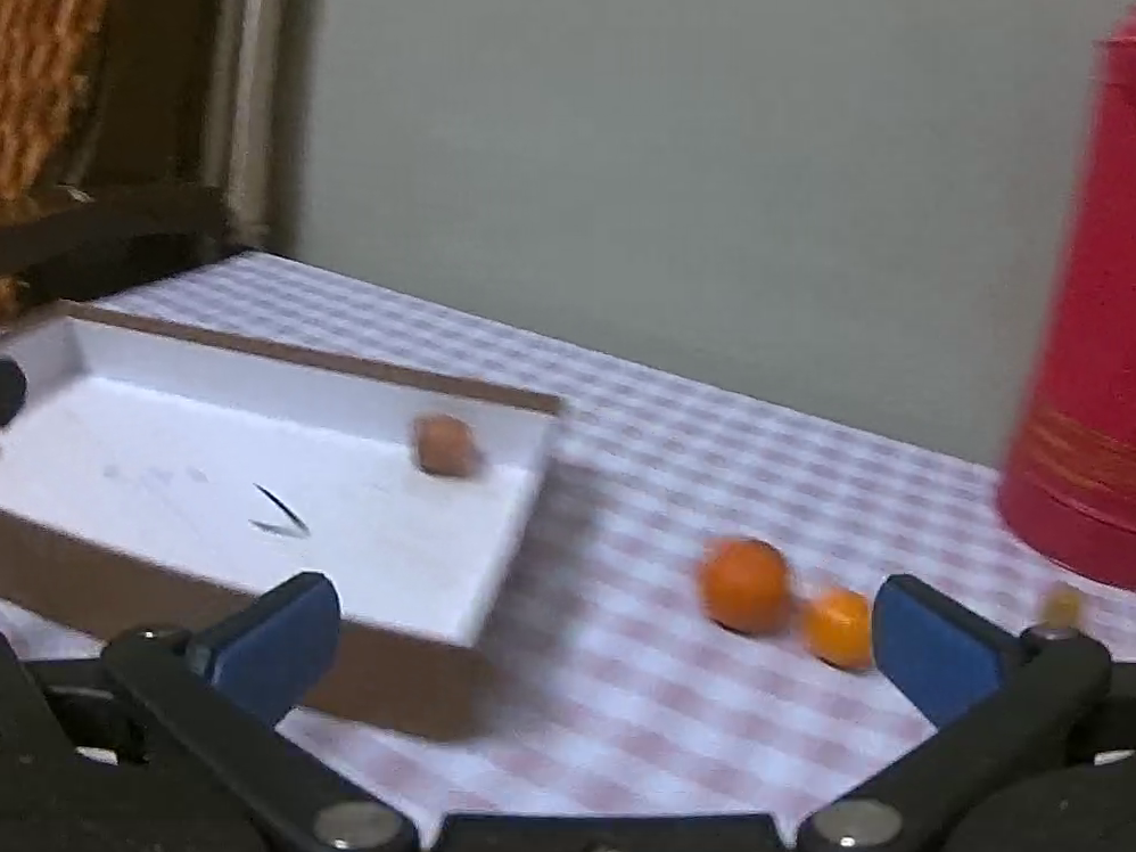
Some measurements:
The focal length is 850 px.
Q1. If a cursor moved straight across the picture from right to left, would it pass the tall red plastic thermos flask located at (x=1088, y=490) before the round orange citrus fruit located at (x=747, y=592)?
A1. yes

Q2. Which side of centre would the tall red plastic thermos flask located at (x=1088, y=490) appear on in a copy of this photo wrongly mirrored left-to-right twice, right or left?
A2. right

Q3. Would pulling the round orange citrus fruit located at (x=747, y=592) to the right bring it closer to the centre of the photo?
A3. no

